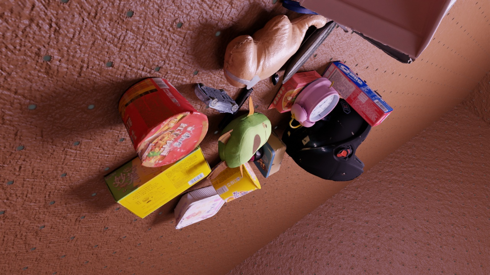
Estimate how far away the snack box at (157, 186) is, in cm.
82.0
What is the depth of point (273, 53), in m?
0.643
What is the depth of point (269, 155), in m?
1.069
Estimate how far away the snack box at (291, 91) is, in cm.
94.7
